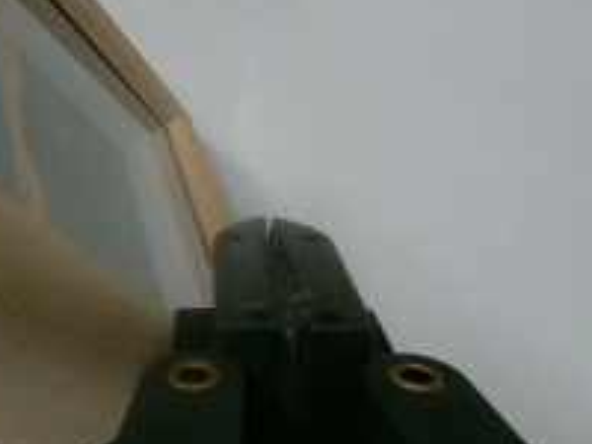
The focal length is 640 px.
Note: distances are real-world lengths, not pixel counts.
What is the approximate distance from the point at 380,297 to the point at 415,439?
0.118 m

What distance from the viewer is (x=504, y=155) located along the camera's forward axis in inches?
8.50

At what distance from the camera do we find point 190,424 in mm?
64

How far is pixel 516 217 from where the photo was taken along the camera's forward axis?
201 millimetres

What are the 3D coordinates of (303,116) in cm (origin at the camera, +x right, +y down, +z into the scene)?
(0.2, -3.6, 22.5)

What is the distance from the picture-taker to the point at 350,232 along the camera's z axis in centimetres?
19.6

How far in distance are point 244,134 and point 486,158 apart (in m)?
0.078

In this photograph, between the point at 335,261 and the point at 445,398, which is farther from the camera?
the point at 335,261

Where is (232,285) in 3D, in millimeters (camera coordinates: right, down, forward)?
(-9, 9, 91)

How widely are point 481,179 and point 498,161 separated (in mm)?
10

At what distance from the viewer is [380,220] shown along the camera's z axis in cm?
19.8

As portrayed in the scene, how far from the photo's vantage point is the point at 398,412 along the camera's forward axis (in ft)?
0.226

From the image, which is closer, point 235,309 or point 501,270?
point 235,309

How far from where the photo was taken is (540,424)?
0.162 meters

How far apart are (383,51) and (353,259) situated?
9.4cm

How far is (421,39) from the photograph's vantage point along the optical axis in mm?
252

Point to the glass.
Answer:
(66, 143)

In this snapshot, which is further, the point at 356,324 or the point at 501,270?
the point at 501,270
